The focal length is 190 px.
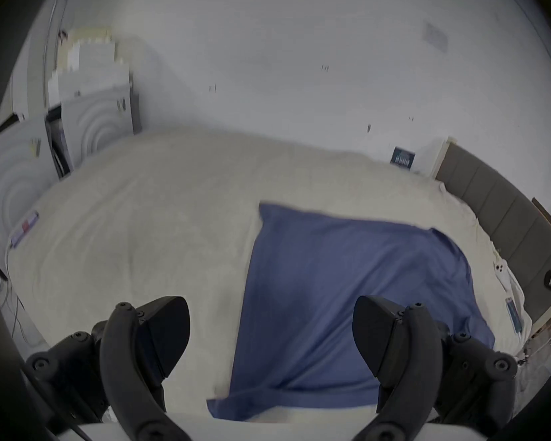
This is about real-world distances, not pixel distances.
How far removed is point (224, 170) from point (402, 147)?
44.17 inches

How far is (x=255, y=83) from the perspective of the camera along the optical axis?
88.9cm

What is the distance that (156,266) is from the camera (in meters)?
0.309

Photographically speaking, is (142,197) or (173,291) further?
(142,197)

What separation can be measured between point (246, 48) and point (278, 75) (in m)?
0.255

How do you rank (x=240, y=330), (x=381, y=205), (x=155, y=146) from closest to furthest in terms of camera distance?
1. (x=240, y=330)
2. (x=381, y=205)
3. (x=155, y=146)

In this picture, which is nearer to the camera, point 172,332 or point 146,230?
point 172,332

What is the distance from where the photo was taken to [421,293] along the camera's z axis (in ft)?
1.067

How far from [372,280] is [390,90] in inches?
43.04

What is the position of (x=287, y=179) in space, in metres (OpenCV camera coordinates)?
(0.039, -0.135, 0.621)

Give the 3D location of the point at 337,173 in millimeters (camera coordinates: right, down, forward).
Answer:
(252, -187, 728)

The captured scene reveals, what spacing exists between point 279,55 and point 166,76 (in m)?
0.744

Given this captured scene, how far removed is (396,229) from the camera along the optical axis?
1.567 feet

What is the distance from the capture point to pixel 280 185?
1.922ft

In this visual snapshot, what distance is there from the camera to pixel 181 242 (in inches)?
14.27

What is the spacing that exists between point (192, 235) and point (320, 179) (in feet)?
1.584

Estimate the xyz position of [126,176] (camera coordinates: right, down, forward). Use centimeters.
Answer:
(-52.2, -14.8, 51.4)

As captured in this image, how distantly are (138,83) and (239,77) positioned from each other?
31.37 inches

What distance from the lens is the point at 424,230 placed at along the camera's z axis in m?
0.491

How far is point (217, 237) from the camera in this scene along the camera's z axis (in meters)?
0.390

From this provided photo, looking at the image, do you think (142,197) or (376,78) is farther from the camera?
(376,78)

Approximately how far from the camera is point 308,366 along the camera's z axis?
0.750ft

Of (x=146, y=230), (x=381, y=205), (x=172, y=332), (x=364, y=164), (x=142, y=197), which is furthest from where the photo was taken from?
(x=364, y=164)
